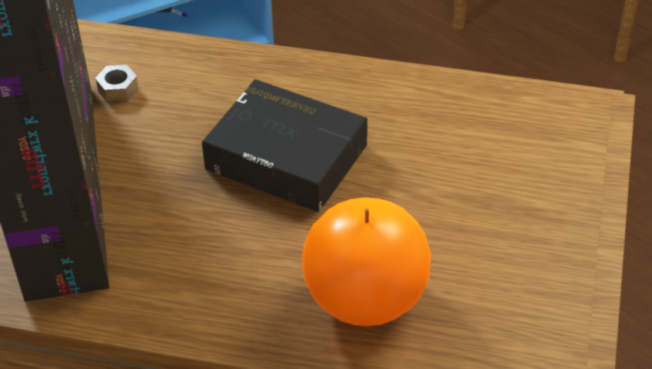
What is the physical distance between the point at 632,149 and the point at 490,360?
1984 millimetres

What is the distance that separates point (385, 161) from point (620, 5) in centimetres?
225.5

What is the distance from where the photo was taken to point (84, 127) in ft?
2.526

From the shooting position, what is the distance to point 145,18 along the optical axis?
244.3cm

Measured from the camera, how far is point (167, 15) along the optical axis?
96.42 inches

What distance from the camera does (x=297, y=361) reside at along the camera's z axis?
74.2 centimetres

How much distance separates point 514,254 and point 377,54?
2096 millimetres

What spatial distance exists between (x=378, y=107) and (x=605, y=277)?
0.693 ft

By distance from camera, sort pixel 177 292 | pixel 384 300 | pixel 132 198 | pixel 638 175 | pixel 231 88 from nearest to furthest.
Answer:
pixel 384 300, pixel 177 292, pixel 132 198, pixel 231 88, pixel 638 175

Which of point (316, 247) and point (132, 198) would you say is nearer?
point (316, 247)

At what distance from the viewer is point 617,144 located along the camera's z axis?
86.4 cm

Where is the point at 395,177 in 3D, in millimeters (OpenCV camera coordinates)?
(47, -5, 847)

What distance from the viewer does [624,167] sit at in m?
0.849

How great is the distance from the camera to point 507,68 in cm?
282.5

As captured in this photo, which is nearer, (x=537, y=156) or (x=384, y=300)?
(x=384, y=300)

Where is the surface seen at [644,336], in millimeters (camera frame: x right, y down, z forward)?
(589, 281, 2301)

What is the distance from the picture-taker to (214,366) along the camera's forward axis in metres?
0.745
